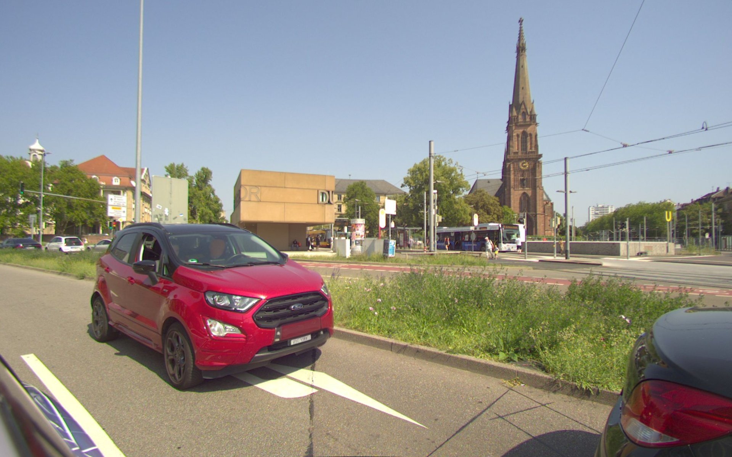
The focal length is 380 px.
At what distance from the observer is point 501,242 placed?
3686 centimetres

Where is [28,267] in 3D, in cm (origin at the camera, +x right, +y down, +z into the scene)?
(-1541, 181, 1765)

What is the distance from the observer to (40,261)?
17468 millimetres

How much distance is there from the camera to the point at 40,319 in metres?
6.81

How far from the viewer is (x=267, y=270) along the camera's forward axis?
4001 millimetres

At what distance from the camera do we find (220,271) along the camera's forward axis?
12.8 ft

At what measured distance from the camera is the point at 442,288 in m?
6.93

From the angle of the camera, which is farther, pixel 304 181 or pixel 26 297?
pixel 304 181

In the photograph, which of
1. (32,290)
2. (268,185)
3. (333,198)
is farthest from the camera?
(333,198)

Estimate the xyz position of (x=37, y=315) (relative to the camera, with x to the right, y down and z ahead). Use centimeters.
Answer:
(-610, 162, 719)

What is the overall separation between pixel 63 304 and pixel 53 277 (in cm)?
813

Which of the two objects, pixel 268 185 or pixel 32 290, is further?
pixel 268 185

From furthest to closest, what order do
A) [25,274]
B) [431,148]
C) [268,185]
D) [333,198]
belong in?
[333,198]
[268,185]
[431,148]
[25,274]

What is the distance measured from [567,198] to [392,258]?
14.9m

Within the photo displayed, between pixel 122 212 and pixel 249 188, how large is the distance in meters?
18.1

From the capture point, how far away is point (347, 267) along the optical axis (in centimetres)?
1871

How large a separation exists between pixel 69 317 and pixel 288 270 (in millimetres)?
5410

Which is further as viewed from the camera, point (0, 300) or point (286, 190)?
point (286, 190)

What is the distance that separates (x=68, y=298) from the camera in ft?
29.9

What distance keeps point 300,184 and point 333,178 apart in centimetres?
348

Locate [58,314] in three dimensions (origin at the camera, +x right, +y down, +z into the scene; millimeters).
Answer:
(-5766, 1620, 7262)

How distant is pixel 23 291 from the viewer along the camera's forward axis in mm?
10552

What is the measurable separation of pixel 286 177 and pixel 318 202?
156 inches
